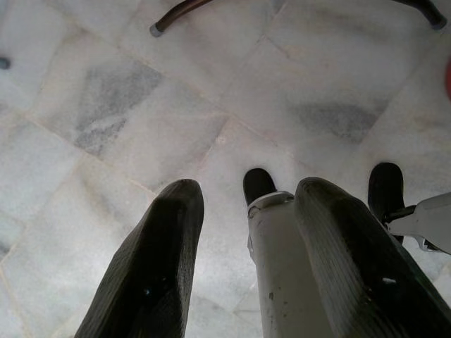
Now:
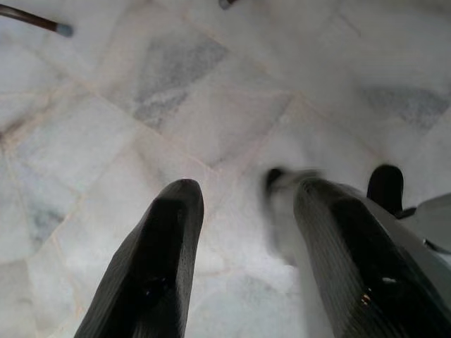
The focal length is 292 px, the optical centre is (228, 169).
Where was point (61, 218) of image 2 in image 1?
[7, 249]
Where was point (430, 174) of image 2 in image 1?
[363, 186]
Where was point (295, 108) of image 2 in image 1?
[231, 129]
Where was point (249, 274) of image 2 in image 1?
[196, 294]
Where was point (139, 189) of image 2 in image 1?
[84, 215]
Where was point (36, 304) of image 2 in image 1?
out of view
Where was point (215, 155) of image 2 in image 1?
[156, 178]
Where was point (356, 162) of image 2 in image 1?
[293, 178]
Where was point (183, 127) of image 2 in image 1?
[123, 153]
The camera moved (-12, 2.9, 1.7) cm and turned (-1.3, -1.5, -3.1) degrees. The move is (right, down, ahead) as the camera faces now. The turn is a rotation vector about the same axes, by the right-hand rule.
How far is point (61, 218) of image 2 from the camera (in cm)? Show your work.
Match in image 1: (7, 249)
Lens distortion: small
With the camera's turn undone = (7, 249) rotated by (1.3, 1.5, 3.1) degrees = (16, 229)
Parallax in x = 16 - 61 = -45 px
Pixels from centre = 16 - 228 = -212 px
Depth = (focal length · move right - pixels from centre · move ahead) / parallax = (292 · (-12) - (-212) · 1.7) / (-45) = (-3504 - (-360.4)) / (-45) = -3143.6 / (-45) = 69.9 cm
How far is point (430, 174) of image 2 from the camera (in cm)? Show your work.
Match in image 1: (363, 186)
Lens distortion: small
With the camera's turn undone = (363, 186) rotated by (1.3, 1.5, 3.1) degrees = (371, 187)
Parallax in x = 371 - 430 = -59 px
Pixels from centre = 371 - 228 = 143 px
Depth = (focal length · move right - pixels from centre · move ahead) / parallax = (292 · (-12) - 143 · 1.7) / (-59) = (-3504 - 243.1) / (-59) = -3747.1 / (-59) = 63.5 cm
